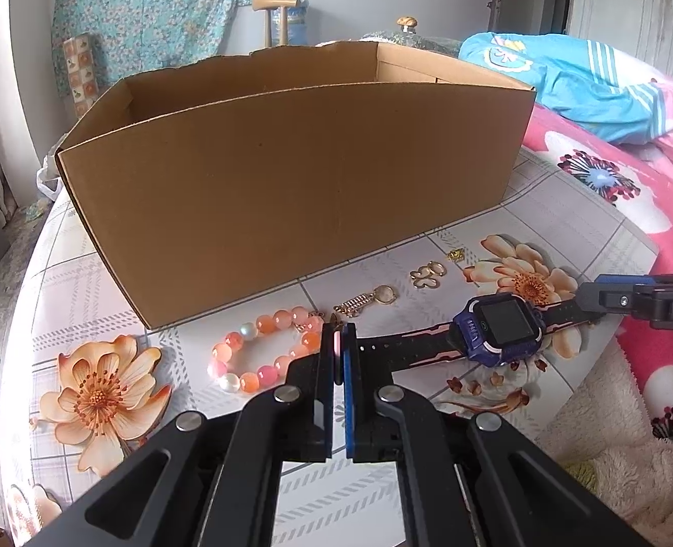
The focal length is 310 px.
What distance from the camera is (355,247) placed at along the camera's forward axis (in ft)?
0.65

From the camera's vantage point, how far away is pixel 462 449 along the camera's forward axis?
0.216 feet

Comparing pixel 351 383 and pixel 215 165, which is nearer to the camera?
pixel 351 383

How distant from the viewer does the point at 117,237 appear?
0.11 m

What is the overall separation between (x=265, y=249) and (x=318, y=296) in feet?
0.14

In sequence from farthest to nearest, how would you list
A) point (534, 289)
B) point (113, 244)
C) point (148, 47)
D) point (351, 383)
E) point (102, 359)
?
point (148, 47) > point (534, 289) > point (102, 359) > point (113, 244) > point (351, 383)

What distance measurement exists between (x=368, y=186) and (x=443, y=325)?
85mm

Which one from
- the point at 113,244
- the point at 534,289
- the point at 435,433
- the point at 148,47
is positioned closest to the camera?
the point at 435,433

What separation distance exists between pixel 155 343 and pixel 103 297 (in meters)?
0.06

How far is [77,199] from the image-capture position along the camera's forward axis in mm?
91

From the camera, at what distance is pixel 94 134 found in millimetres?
119

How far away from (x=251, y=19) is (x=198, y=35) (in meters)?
0.37

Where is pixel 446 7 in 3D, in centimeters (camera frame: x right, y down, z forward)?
(92.7, -220.9, 177.9)

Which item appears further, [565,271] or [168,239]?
[565,271]

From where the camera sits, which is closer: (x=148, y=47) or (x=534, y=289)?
(x=534, y=289)

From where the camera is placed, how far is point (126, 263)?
12.3cm

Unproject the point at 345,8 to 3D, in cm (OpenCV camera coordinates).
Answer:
(5.9, -185.3, 161.0)

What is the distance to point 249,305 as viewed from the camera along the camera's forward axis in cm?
17.6

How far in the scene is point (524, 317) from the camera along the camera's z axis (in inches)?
6.09

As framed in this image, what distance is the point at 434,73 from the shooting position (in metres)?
0.26

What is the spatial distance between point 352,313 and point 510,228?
0.16 meters

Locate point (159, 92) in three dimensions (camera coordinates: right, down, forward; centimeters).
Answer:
(-17.5, -17.4, 23.2)

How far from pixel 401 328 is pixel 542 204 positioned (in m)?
0.21
